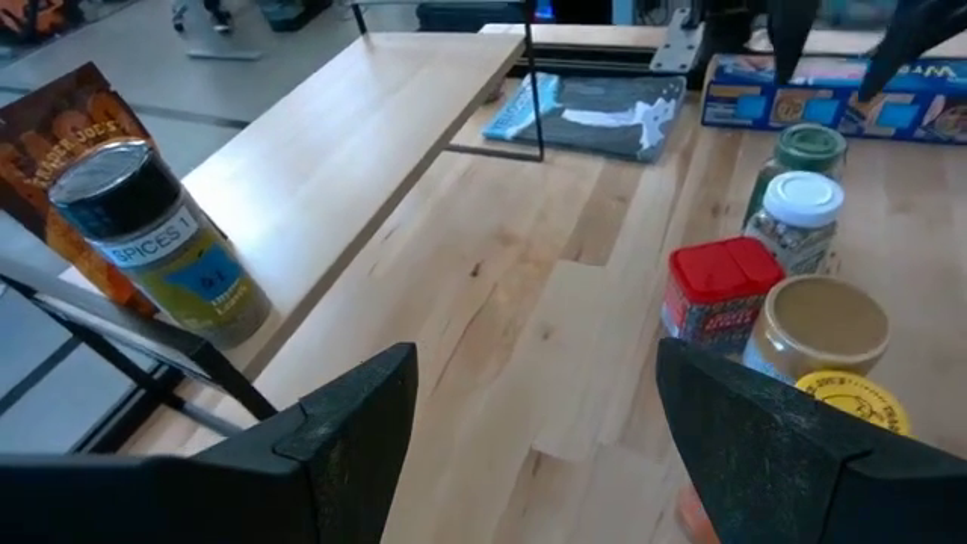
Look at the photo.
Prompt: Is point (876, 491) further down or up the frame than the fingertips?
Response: down

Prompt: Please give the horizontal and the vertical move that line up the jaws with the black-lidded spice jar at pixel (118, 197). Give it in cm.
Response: 16 centimetres left, 2 centimetres up

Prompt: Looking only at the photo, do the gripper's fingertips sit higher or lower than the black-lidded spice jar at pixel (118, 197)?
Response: lower

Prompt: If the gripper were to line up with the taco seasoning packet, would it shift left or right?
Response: left

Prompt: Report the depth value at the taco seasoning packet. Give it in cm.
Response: 24 centimetres

